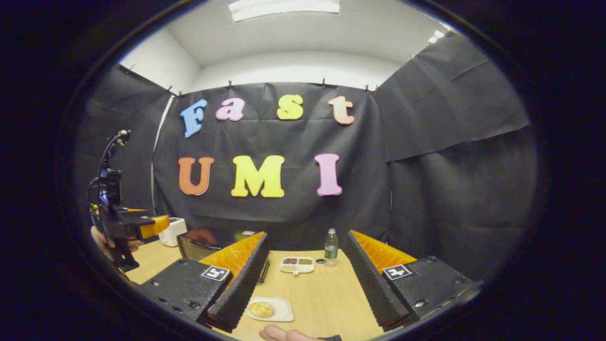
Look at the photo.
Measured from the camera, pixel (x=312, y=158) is one hundred two centimetres away.
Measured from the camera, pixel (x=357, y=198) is ninety-eight centimetres away.
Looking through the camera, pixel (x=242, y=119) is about one hundred four centimetres away.
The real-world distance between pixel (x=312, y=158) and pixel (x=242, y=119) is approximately sixty-two centimetres.
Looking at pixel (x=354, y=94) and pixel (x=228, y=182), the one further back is pixel (x=354, y=94).
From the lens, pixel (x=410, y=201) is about seventy-three centimetres away.
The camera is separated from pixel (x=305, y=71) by one hundred twenty-seven centimetres.
